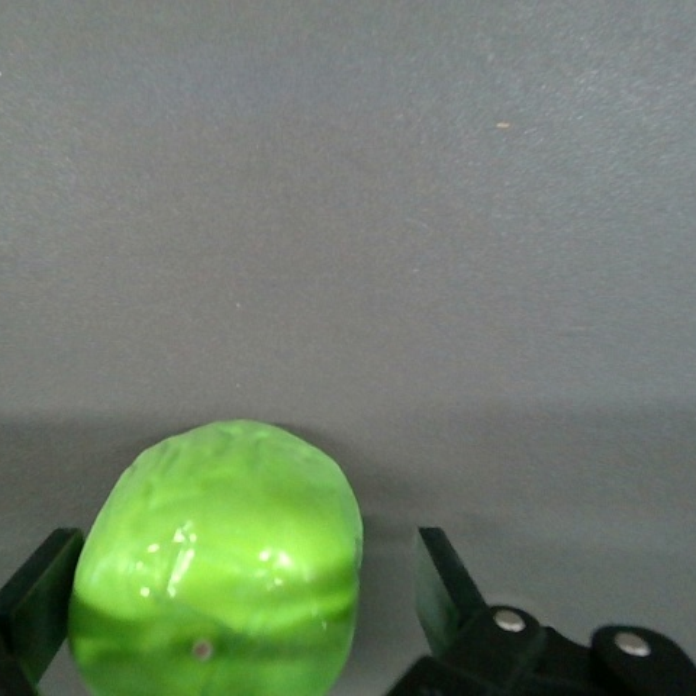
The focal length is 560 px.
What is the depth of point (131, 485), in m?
0.13
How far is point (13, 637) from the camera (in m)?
0.11
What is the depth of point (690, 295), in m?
0.17
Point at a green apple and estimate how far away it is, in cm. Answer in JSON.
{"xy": [218, 572], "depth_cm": 11.7}
